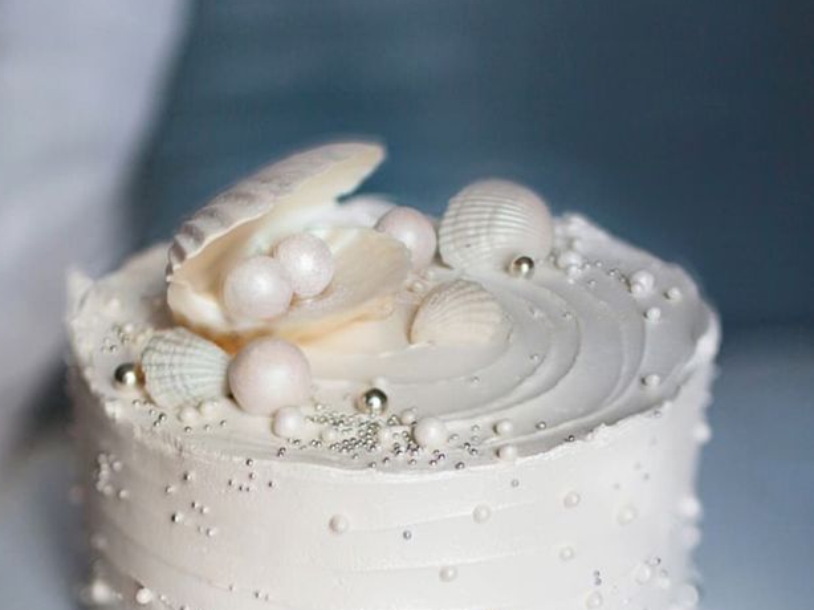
**Question:** Estimate the distance from the camera to the white cake. (in centimeters) Use a full sentence.
**Answer:** In this image, the depth of the white cake is roughly 53.3 cm.

